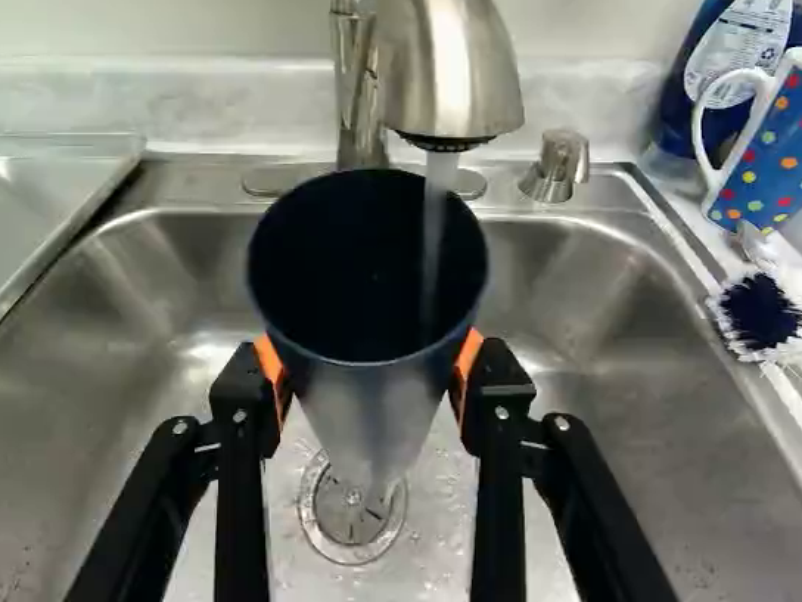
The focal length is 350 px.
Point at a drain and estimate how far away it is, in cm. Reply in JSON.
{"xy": [351, 527], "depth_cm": 35.9}
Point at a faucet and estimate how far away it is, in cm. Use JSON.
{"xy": [420, 42], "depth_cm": 11.5}
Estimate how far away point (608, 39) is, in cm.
36.2
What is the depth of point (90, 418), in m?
0.327
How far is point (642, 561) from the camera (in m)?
0.080
